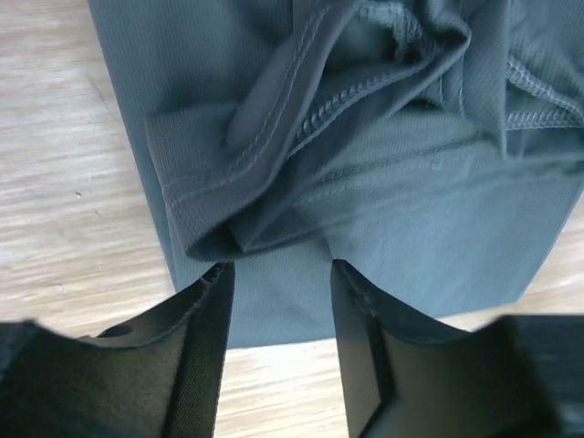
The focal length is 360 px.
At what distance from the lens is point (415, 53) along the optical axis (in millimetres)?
118

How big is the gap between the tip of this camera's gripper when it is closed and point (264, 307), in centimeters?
3.4

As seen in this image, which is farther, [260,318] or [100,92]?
[260,318]

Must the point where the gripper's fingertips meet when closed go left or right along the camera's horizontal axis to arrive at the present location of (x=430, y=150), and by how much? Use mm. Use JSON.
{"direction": "right", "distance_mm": 59}

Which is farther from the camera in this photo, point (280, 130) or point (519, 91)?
point (519, 91)

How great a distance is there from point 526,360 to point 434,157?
0.122m

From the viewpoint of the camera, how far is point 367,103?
4.51 inches

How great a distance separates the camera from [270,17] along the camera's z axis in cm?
12.3

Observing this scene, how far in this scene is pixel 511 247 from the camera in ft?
0.643

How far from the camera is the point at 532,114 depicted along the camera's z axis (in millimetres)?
142

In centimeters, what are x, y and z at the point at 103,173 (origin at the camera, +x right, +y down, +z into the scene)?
(-7.8, -2.0, 14.7)

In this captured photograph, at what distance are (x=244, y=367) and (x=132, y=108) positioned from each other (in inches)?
6.64

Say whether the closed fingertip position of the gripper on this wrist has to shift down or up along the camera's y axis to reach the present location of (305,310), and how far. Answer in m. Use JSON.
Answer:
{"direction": "down", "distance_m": 0.026}

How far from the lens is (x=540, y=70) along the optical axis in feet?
0.410

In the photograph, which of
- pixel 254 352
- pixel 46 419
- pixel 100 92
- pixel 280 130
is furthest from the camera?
pixel 254 352

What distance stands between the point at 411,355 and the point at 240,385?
20.9 centimetres

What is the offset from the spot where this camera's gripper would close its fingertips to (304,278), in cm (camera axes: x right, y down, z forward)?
(0.9, 0.9, 1.8)

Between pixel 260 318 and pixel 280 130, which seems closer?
pixel 280 130

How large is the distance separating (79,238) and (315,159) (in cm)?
11.6

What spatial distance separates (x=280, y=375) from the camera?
0.240m

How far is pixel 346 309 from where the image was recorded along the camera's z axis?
0.114 metres

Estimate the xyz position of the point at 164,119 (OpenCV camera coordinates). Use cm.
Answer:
(-4.3, -3.4, 11.9)

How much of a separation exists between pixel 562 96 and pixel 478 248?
8.5cm

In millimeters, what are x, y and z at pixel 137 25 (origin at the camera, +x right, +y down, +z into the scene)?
(-53, -66, 120)

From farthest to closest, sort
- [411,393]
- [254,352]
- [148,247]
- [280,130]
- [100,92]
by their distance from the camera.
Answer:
[254,352]
[148,247]
[100,92]
[280,130]
[411,393]

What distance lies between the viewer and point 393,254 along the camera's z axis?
174mm

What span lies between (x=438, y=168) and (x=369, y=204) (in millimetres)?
33
